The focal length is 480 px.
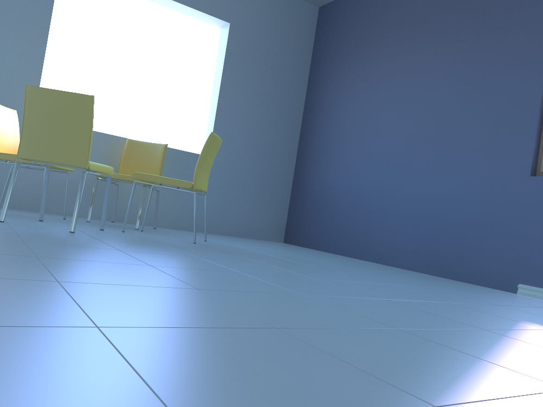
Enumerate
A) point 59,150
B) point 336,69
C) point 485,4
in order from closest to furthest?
point 59,150 < point 485,4 < point 336,69

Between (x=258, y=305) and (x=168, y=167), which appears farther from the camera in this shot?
(x=168, y=167)

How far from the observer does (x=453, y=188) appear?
11.0 feet

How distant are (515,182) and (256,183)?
2.44 meters

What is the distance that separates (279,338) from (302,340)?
45 millimetres

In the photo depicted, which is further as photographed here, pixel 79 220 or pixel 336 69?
pixel 336 69

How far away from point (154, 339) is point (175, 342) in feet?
0.11

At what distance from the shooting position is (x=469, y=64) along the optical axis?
3380 millimetres

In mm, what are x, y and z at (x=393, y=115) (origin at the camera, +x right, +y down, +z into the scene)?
(996, -723, 3929)

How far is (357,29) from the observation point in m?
4.47

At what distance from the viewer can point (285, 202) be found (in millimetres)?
4955

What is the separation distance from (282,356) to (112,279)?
632 mm

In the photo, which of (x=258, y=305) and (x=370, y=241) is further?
(x=370, y=241)

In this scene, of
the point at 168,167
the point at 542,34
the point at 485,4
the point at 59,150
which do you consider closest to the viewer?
the point at 59,150

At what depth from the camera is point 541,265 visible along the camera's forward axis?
2766 millimetres

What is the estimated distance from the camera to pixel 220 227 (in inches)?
180

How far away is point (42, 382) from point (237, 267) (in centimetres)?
144

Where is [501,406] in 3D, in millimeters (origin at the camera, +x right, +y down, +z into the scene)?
(329, 290, 687)

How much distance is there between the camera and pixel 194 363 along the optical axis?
668 mm

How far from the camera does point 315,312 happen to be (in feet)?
3.98

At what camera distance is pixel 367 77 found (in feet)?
14.0

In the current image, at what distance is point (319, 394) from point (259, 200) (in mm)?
4173

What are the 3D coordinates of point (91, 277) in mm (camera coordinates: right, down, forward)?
(-460, 188, 1228)
